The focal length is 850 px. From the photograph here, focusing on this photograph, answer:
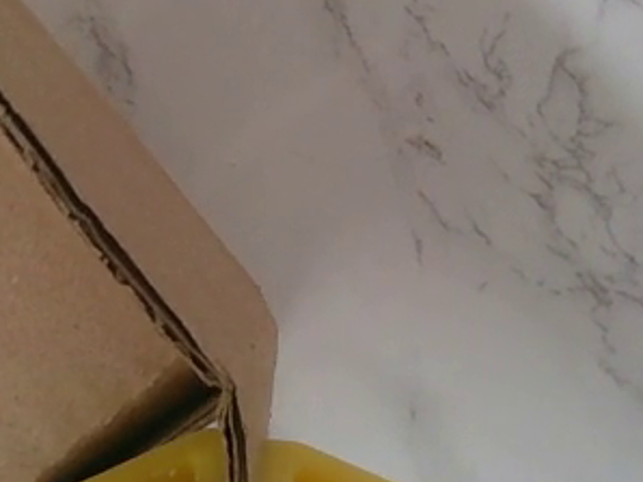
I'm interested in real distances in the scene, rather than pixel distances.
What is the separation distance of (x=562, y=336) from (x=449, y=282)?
0.130 ft

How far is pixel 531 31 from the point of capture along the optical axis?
297 mm

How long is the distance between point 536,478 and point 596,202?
0.09m

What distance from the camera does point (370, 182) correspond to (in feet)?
0.93

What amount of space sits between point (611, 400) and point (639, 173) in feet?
0.25

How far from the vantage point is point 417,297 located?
0.926 ft

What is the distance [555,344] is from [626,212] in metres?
0.05

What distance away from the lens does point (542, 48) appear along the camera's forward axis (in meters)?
0.30

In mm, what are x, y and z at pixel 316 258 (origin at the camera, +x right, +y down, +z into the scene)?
(-2, 5, 280)

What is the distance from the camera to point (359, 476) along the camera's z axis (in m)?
0.09

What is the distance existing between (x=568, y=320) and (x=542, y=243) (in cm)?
2.6

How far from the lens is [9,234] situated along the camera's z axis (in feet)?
0.33

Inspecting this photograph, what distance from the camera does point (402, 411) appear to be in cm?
27.8

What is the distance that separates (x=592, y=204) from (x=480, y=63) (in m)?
0.06

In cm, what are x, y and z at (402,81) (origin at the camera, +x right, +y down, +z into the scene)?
(2.7, -5.5, 29.0)

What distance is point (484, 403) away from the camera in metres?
0.28

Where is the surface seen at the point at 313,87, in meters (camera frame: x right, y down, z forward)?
(-0.003, -0.052, 0.286)

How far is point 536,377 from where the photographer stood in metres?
0.28
